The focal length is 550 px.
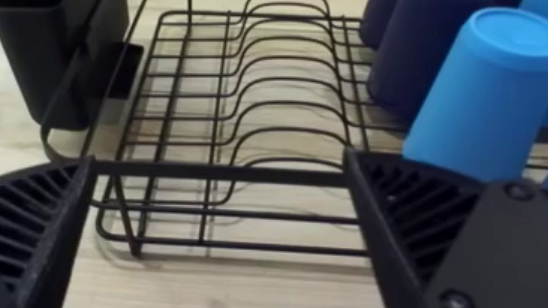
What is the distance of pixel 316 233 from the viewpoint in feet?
1.169

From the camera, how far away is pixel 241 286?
1.060ft

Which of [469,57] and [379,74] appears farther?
[379,74]

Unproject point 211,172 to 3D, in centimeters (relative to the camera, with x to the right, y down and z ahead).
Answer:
(-2.9, 0.9, 25.2)

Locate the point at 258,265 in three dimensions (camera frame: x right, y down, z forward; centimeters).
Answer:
(-1.0, 6.6, 33.4)

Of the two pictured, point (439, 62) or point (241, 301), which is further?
point (439, 62)

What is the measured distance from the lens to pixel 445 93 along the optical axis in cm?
33.5

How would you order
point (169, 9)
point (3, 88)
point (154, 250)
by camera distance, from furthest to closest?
point (169, 9) → point (3, 88) → point (154, 250)

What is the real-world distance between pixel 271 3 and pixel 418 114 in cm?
24.6

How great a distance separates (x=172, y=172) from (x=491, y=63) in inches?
7.07

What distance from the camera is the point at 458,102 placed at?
1.071 feet

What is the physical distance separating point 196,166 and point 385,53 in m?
0.209

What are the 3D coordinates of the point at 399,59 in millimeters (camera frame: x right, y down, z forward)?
(87, -68, 395)

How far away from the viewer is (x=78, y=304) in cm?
30.5

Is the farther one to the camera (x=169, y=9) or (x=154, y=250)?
(x=169, y=9)

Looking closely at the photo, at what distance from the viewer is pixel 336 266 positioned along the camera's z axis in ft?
1.111

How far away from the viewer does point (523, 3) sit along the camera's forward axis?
0.399 meters

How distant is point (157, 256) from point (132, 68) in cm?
16.4

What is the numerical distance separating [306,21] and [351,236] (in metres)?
0.265

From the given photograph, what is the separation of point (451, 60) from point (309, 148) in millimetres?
127

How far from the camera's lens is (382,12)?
0.455 meters

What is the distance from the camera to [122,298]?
0.310 meters

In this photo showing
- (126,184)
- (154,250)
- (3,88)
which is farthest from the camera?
(3,88)
